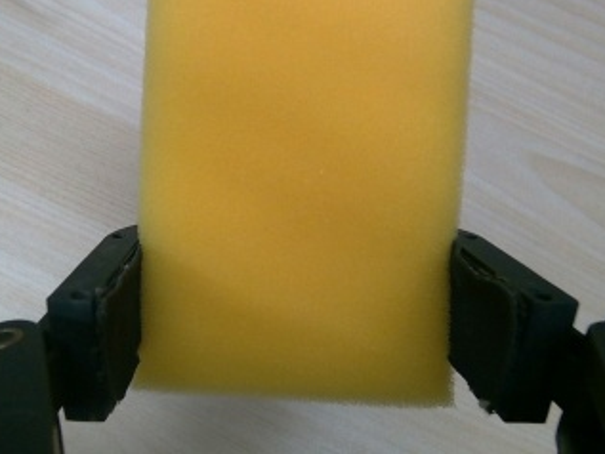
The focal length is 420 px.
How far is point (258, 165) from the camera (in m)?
0.088
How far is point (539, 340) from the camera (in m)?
0.067
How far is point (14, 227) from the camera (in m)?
0.174
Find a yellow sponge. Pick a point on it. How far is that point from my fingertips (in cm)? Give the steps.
Where the fingertips would meet: pixel (285, 256), depth ~ 11.2 cm
Yellow sponge: pixel (306, 86), depth ~ 8.7 cm
Ahead = object depth - fingertip depth = 8.7 - 11.2 = -2.5 cm
Right of the fingertips ~ 0.2 cm
Down from the fingertips ~ -3.8 cm
Straight-line distance = sqrt(ahead**2 + right**2 + down**2) = sqrt((-2.5)**2 + 0.2**2 + (-3.8)**2) = 4.6 cm
